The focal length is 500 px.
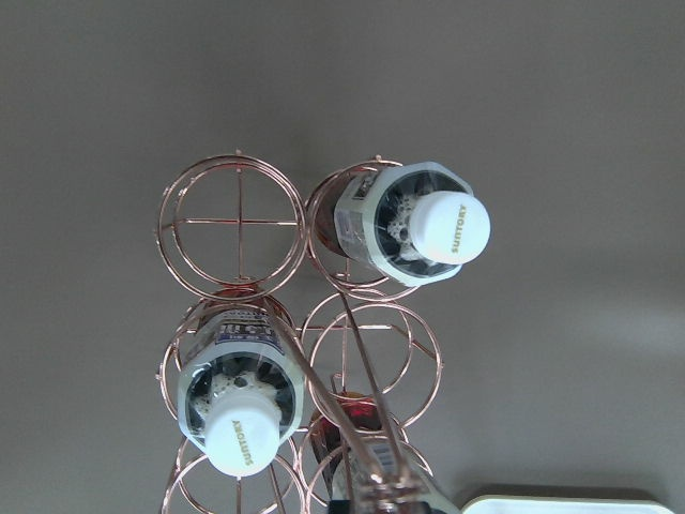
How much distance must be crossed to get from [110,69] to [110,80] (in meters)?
0.011

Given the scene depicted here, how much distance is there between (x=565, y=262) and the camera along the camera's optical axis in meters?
0.496

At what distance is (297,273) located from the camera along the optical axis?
1.620ft

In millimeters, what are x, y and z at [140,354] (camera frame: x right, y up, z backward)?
(-201, -95, -495)

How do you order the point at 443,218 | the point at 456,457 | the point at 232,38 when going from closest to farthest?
the point at 443,218
the point at 232,38
the point at 456,457

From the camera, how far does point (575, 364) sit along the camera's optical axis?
19.84 inches

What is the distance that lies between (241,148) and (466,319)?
10.98 inches

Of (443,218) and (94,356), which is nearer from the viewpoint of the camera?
(443,218)

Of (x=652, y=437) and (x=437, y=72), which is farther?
(x=652, y=437)

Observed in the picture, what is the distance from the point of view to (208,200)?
0.486 meters

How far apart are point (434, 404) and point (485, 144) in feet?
0.868

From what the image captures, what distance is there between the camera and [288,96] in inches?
18.89

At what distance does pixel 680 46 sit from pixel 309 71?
0.361 m

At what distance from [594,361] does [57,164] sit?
565 millimetres

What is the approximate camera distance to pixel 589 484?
51.4 centimetres

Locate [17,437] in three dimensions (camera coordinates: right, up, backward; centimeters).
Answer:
(-32.8, -17.9, -49.9)

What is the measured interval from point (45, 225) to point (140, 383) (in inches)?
7.11

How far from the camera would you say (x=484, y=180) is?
48.9 centimetres

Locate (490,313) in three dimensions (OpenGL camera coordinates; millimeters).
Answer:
(148, -53, -499)

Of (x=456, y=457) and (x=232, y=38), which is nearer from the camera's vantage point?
(x=232, y=38)

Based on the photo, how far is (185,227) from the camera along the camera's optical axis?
0.487 m

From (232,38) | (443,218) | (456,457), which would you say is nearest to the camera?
(443,218)

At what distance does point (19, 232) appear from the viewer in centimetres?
48.3
